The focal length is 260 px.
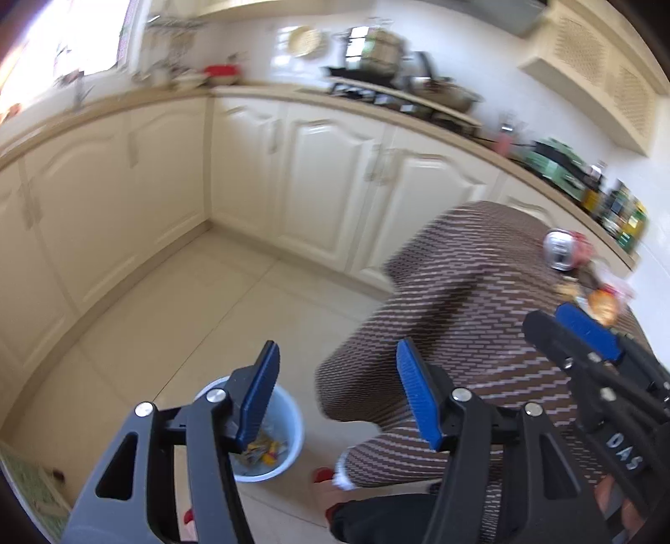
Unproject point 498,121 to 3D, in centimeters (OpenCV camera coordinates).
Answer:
(81.4, -80.3, 93.4)

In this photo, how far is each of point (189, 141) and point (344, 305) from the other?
1.02 metres

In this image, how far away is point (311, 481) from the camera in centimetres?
57.0

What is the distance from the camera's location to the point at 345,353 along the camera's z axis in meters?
0.44

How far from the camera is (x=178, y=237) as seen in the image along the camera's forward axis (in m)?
1.09

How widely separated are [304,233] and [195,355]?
673 mm

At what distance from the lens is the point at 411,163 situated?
30.63 inches

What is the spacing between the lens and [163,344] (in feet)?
2.52

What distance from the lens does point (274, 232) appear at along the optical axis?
45.79 inches

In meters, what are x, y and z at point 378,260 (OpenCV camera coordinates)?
(0.169, -0.078, 1.050)

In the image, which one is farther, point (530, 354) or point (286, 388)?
point (286, 388)

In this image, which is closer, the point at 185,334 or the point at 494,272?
the point at 494,272

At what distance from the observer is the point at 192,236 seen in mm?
1211

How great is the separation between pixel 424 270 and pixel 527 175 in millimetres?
681

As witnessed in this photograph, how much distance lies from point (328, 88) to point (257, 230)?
0.80 meters

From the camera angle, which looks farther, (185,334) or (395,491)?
(185,334)

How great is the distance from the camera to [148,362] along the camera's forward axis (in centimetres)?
69.9
